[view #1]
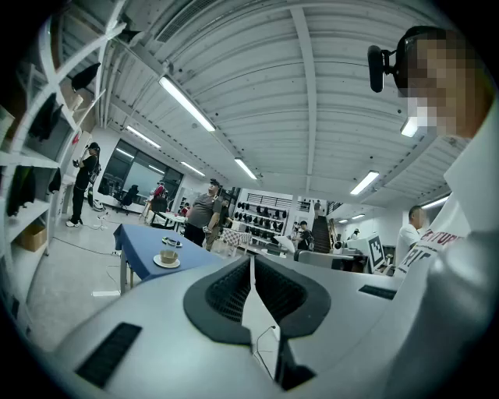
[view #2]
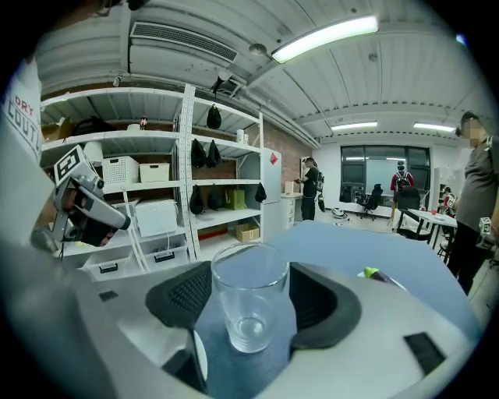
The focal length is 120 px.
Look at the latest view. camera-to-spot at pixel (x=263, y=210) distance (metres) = 1.73
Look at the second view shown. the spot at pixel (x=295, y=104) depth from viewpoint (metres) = 2.14
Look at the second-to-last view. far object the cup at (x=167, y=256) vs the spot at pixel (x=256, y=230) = spot at pixel (x=256, y=230)
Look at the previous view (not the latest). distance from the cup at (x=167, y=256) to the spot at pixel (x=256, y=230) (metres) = 3.70
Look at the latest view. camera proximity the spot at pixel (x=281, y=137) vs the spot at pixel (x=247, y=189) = spot at pixel (x=247, y=189)
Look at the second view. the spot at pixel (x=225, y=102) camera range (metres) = 1.69
